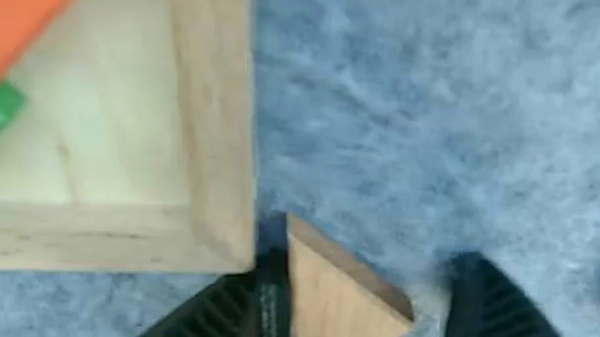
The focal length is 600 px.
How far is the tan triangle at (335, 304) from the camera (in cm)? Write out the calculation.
Actual size ≈ 2.2 cm
Endpoints: (292, 306), (409, 302)
Size in the image = sqrt((409 - 292)^2 + (306 - 302)^2) = 117 px
Distance = focal length * actual size / size in the image = 600 * 2.2 / 117 = 11.3 cm
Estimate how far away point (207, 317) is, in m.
0.100
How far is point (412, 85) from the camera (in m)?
0.084
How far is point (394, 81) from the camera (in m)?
0.083
